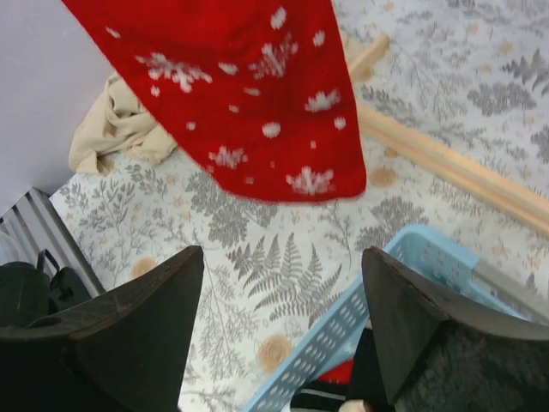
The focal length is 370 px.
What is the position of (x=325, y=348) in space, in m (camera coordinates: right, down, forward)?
(0.047, 0.133, 0.341)

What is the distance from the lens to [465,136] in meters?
0.44

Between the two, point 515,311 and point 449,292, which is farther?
point 515,311

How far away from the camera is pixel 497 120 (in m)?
0.43

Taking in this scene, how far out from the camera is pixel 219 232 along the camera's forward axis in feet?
1.59

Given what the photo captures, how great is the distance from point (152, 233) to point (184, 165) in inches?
4.46

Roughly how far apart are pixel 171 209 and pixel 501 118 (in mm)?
439

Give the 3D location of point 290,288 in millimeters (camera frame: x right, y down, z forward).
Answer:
(18, 94, 419)

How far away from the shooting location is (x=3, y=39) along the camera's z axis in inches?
20.37

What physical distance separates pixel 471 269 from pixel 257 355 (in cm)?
23.2

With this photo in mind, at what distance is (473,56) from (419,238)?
0.31m

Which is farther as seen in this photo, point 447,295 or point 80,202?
point 80,202

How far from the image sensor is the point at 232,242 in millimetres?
471

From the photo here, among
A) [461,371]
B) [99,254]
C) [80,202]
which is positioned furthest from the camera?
[80,202]

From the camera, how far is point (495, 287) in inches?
11.11

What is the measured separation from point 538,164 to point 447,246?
0.19 meters

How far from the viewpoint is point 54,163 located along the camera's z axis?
65.5cm

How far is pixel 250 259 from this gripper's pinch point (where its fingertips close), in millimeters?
307

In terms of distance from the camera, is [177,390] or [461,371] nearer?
[461,371]

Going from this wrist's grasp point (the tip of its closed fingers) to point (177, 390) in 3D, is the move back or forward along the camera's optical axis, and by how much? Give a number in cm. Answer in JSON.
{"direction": "back", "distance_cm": 3.2}

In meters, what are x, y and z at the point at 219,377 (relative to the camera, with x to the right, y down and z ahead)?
(-0.060, 0.185, 0.399)

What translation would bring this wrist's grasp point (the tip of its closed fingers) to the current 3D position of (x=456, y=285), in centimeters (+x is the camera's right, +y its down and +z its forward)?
(16.2, 5.2, 18.0)

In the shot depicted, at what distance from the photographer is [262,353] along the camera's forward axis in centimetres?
39.5

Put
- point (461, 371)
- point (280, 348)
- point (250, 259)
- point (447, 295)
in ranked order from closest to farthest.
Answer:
point (461, 371)
point (447, 295)
point (280, 348)
point (250, 259)

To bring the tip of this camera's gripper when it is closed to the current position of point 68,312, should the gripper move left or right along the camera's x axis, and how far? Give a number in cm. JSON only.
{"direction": "left", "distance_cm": 5.0}

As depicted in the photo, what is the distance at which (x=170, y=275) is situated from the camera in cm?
11.0

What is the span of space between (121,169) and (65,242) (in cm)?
13.8
